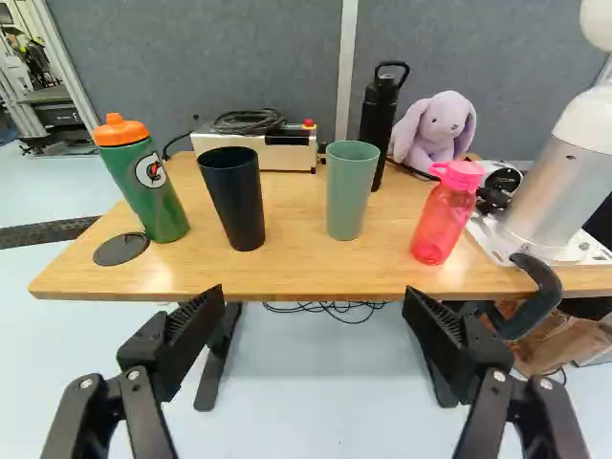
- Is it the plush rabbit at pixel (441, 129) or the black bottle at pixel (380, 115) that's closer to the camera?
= black bottle
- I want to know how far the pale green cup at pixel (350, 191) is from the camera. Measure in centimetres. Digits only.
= 37.7
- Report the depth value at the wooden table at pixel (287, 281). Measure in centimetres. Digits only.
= 38.0
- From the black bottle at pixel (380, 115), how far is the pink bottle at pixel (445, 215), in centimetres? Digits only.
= 27.1
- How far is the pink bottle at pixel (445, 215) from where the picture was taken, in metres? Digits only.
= 0.344
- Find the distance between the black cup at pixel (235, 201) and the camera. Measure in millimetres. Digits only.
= 356
